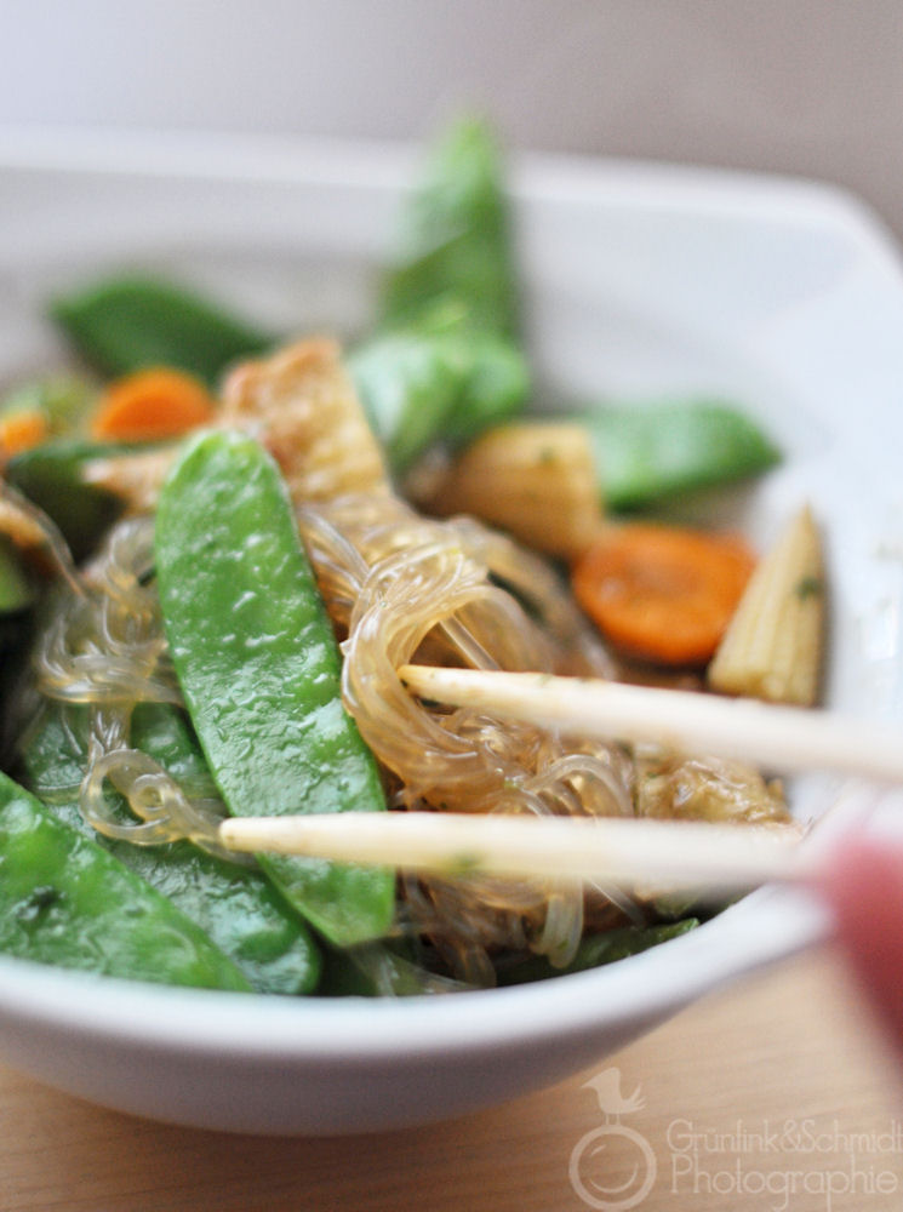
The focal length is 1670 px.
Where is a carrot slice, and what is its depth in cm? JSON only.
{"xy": [662, 590], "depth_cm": 28.5}
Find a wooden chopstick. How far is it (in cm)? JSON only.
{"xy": [539, 846], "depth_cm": 19.0}
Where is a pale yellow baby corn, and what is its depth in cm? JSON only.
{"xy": [778, 623], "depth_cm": 26.0}
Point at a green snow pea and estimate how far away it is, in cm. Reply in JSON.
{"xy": [266, 668], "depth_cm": 22.2}
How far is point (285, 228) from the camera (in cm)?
32.9
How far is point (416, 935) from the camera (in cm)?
21.8
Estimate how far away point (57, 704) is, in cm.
23.8
